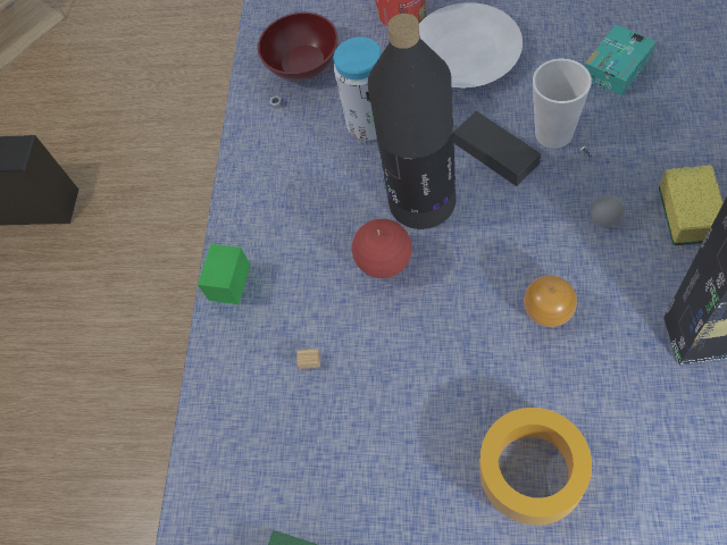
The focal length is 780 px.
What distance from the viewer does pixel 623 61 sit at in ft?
3.432

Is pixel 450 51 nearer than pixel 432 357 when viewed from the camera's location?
No

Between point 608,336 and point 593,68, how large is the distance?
0.381 m

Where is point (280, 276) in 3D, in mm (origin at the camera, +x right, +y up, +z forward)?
(-107, -5, 994)

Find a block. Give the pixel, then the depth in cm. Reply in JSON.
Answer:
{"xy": [308, 359], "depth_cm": 91.9}

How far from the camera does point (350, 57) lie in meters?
0.966

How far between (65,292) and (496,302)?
4.970ft

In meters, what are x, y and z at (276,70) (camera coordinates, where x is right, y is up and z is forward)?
(-0.123, 0.284, 1.099)

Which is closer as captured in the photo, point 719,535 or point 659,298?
point 719,535

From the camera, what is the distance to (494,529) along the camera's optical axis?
82.0 cm

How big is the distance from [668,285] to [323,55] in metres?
0.587

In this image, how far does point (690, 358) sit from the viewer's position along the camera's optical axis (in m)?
0.860

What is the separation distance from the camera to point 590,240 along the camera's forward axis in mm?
963

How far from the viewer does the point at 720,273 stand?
716 mm

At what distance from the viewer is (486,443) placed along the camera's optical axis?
815 mm

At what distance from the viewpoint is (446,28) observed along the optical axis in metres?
1.144

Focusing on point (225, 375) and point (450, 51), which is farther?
point (450, 51)

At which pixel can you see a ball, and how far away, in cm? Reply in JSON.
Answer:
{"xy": [607, 210], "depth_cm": 93.7}

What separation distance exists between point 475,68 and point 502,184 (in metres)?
0.198
